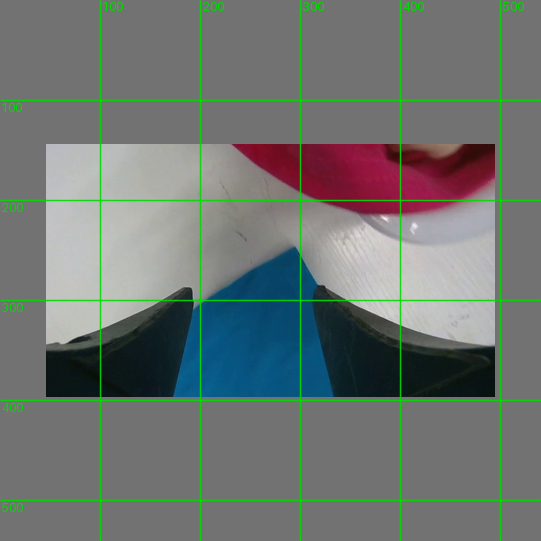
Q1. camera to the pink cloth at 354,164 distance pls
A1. 0.087 m

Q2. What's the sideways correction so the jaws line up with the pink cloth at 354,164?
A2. Right: 0.037 m

